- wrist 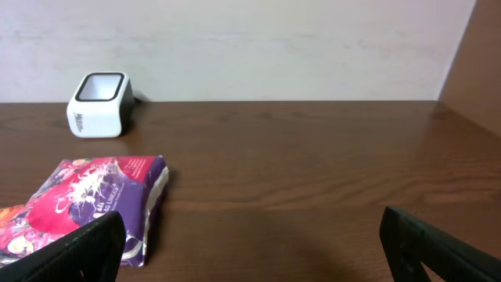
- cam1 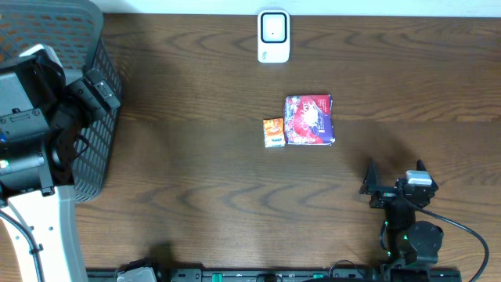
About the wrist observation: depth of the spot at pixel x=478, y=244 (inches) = 11.1
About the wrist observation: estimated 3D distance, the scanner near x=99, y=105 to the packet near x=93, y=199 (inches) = 9.5
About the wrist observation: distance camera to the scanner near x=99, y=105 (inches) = 16.8
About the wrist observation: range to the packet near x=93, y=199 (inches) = 9.5
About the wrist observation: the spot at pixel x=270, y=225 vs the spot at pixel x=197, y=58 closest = spot at pixel x=270, y=225
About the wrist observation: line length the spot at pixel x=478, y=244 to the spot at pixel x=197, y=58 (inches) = 21.2
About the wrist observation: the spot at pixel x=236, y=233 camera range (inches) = 11.3
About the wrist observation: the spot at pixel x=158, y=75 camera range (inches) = 22.0
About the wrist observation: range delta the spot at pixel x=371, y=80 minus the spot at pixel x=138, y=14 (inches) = 4.0
